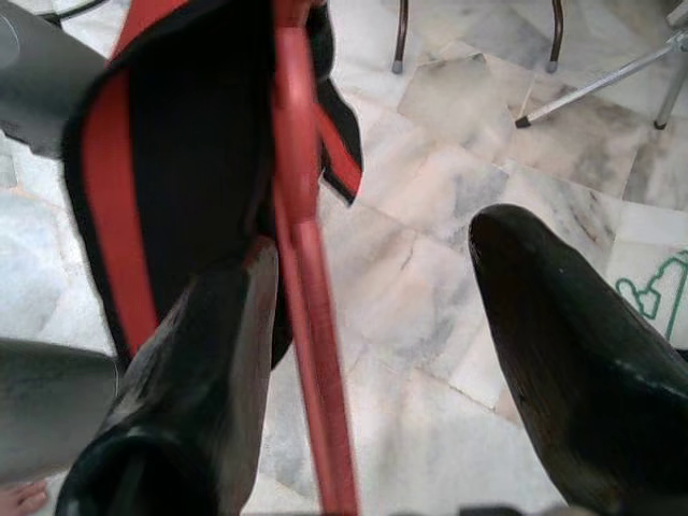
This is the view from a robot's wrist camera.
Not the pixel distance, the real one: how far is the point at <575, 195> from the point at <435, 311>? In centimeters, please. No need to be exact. 51 cm
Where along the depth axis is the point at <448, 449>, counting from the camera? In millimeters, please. 880 mm
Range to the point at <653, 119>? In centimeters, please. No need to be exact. 126 cm
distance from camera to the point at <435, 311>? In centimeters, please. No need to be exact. 96 cm
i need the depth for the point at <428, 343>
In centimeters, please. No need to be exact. 94 cm
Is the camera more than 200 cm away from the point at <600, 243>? No
